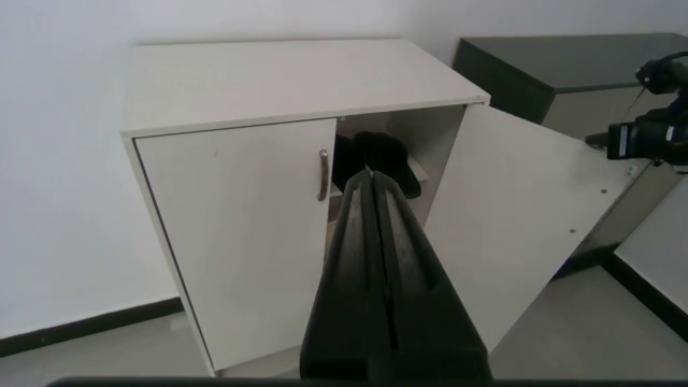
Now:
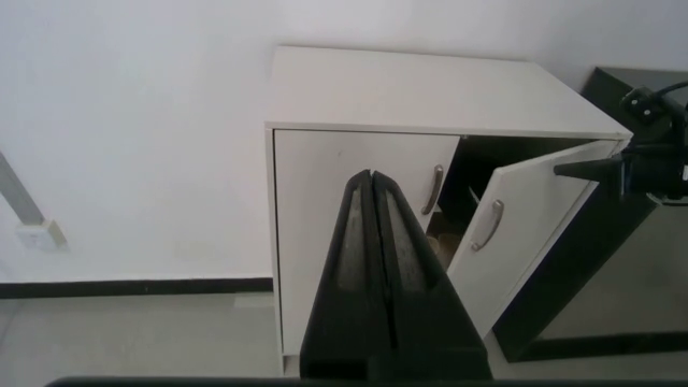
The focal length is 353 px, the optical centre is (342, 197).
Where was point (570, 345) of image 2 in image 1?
hidden
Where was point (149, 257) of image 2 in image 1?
[41, 304]
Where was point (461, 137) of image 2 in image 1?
[338, 118]
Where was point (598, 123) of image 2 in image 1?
[463, 88]
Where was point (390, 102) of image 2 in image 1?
[264, 93]
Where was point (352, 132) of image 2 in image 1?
[223, 130]
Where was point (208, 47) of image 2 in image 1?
[53, 57]
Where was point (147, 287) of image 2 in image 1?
[46, 338]
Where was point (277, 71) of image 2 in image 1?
[137, 75]
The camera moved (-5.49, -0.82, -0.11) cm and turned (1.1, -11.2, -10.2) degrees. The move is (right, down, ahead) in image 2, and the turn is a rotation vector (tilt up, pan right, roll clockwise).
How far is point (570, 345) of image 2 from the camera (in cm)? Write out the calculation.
Same point in image 1: hidden, so can't triangulate
Estimated depth ≈ 106.8 cm
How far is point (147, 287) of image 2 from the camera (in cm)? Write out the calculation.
Same point in image 1: (46, 338)
Lens distortion: small
With the camera's turn undone = (46, 338) rotated by (-1.1, 11.2, 10.2) degrees = (129, 284)
Disparity in x = 129 − 147 = -18 px
Pixels from centre = 129 − 342 = -213 px
Depth = (focal length × move right − pixels from centre × move ahead) ÷ disparity = (353 × (-5.49) − (-213) × (-0.11)) ÷ (-18) = (-1937.97 − 23.43) ÷ (-18) = -1961.4 ÷ (-18) = 109.0 cm
